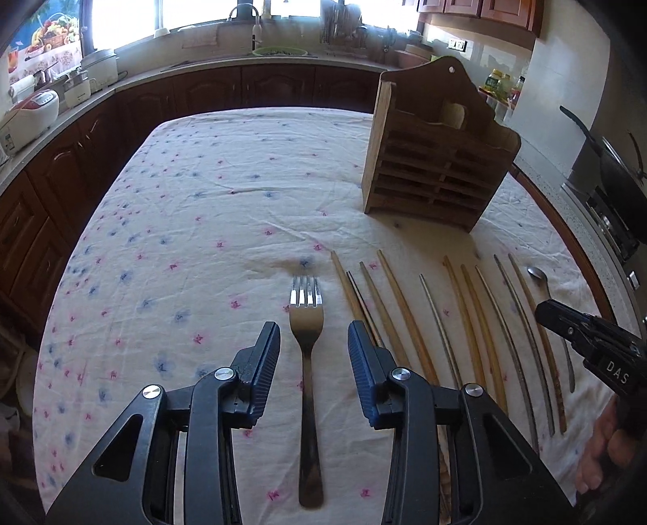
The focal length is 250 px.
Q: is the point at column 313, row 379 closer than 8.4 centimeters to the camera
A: No.
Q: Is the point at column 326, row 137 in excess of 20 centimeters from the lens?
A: Yes.
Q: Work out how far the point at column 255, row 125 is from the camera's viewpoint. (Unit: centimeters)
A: It's about 38.3 centimeters away.
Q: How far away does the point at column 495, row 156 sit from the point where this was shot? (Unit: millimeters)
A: The camera is 179 millimeters from the point at column 495, row 156.
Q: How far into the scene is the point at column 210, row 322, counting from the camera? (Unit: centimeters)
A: Its depth is about 16.9 centimeters.
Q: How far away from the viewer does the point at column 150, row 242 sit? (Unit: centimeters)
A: I'd say 20.8 centimeters.
